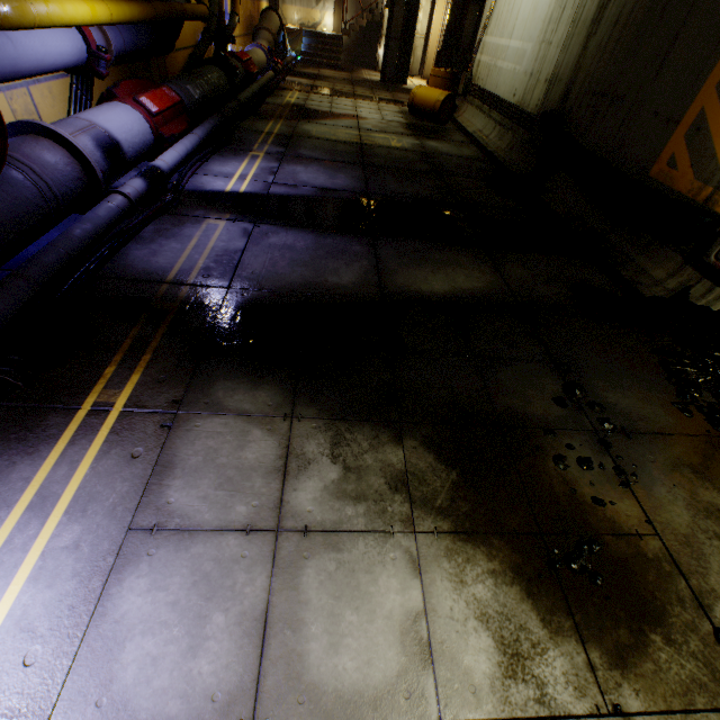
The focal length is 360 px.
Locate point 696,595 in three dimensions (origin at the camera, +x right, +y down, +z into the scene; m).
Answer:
(1.82, 1.27, 1.94)

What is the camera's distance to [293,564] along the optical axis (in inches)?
71.7

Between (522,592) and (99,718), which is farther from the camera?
(522,592)

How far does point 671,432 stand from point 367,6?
25649mm

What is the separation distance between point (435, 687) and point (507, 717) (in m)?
0.31

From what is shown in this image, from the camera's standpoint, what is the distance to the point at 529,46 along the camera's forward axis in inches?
321

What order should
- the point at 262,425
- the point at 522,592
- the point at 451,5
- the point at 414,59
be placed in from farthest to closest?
the point at 414,59
the point at 451,5
the point at 262,425
the point at 522,592

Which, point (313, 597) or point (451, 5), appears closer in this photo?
point (313, 597)

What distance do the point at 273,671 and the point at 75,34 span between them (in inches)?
266

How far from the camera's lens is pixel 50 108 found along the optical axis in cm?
496

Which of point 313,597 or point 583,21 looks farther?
point 583,21

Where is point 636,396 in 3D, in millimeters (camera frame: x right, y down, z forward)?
(2335, 309, 3043)

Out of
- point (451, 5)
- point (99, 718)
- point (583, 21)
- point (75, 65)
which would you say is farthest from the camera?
point (451, 5)

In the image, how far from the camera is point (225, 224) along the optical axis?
4.41m

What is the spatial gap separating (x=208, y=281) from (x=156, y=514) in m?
2.28

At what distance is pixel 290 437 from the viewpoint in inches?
92.7

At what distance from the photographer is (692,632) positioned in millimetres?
1813

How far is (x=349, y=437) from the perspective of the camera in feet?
7.90

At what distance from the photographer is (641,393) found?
308 centimetres

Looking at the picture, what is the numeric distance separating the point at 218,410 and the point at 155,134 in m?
5.07

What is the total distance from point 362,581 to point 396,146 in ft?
28.7

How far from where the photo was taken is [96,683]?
1.43 metres

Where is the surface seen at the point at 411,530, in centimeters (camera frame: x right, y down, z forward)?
(29, 95, 201)
